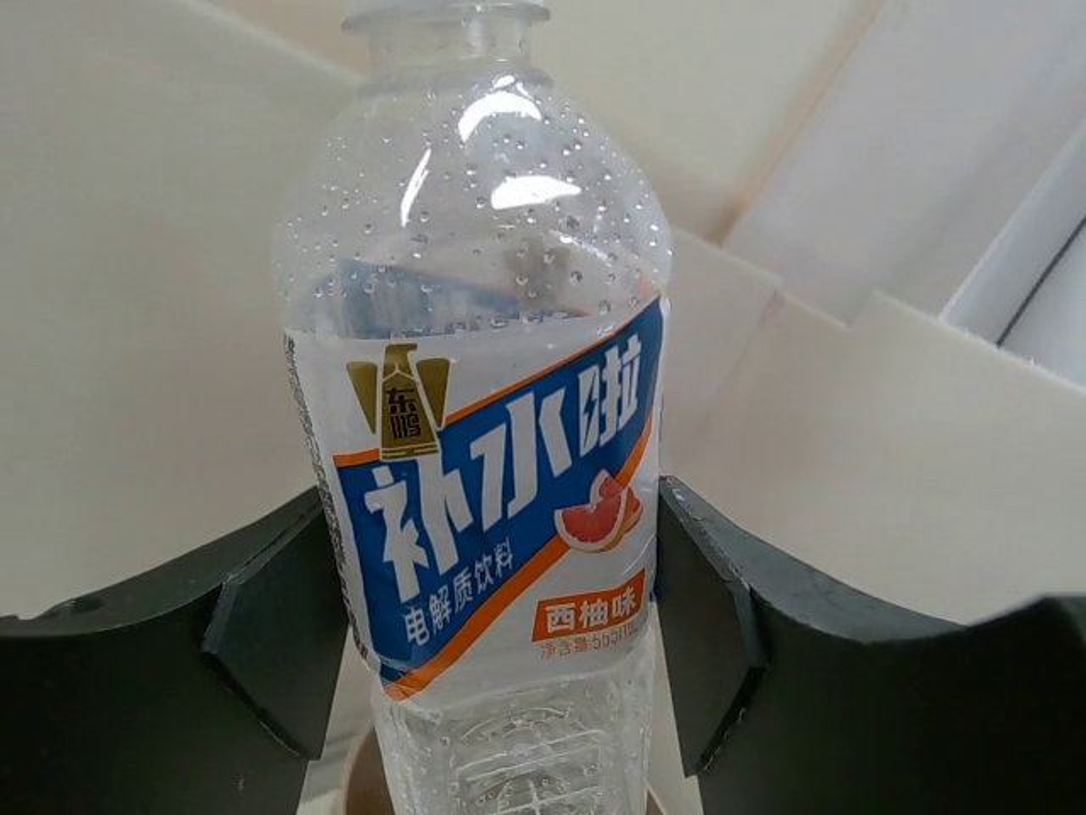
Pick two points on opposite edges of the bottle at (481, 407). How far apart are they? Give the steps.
Physical size ≈ 5.6 cm
Endpoints: (301, 407), (657, 407)
Size in the image = 657 − 301 = 356 px
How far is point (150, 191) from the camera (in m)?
0.29
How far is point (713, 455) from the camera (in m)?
0.68
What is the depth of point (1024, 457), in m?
0.50
